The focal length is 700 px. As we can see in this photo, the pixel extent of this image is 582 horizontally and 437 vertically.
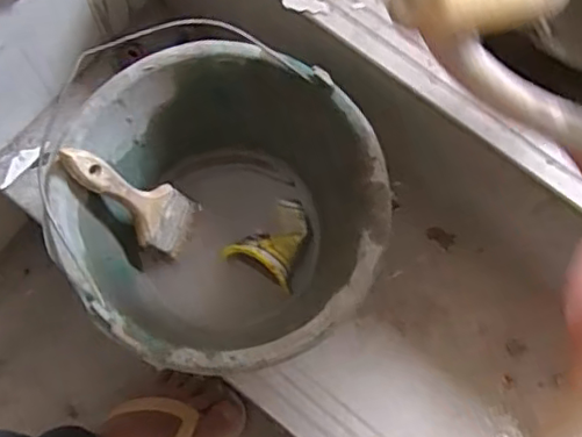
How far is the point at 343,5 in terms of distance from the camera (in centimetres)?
62.5

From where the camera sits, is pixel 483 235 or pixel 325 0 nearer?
pixel 325 0

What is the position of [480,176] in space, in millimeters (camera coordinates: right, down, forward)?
(199, -45, 734)

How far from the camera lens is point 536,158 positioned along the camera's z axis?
580 mm

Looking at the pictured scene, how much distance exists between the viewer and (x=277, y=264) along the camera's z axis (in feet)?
2.21

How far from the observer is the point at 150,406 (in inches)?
32.37

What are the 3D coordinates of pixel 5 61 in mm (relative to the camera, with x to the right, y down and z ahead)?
(-270, -149, 663)

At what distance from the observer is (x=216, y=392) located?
2.812 ft

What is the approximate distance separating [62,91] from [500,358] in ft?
1.77

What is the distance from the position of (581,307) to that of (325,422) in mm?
433

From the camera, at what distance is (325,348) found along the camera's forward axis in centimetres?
71.0

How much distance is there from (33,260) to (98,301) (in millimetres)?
400

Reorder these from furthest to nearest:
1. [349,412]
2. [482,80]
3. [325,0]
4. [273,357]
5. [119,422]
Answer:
[119,422]
[349,412]
[325,0]
[273,357]
[482,80]

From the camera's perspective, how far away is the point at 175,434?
2.673ft

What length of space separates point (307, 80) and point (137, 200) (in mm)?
184

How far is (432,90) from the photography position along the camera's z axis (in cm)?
60.1

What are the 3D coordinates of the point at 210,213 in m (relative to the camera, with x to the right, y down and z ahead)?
(-0.082, -0.005, 0.717)

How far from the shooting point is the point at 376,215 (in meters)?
0.56

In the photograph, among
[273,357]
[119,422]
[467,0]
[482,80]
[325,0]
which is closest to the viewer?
[467,0]

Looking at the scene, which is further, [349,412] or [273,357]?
[349,412]

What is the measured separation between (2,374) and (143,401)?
0.19 meters

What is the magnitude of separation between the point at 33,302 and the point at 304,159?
43.0 cm
